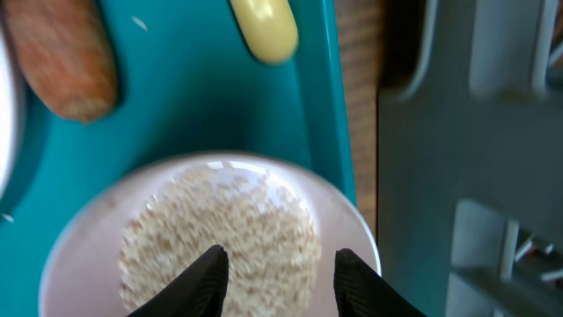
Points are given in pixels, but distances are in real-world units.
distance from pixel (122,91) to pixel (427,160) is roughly 0.13 meters
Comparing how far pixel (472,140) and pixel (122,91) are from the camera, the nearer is pixel (472,140).
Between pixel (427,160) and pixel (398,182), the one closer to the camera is pixel (427,160).
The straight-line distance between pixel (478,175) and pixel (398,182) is 0.05 meters.
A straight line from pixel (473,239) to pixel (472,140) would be 0.04 meters long.
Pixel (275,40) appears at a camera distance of 0.12 meters.
